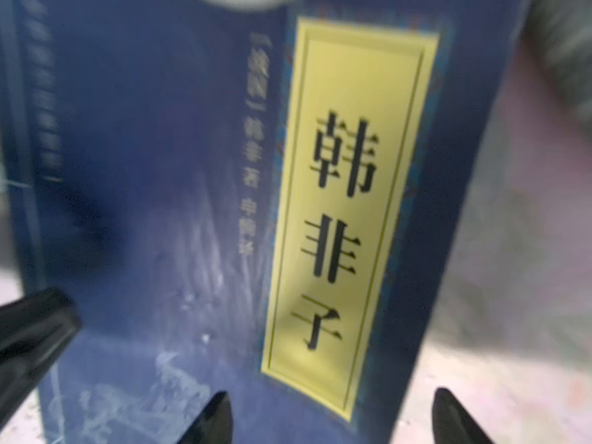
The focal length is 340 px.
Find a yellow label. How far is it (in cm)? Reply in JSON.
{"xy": [361, 74], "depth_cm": 8.0}
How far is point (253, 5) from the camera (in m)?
0.08
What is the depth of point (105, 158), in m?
0.10
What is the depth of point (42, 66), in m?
0.10
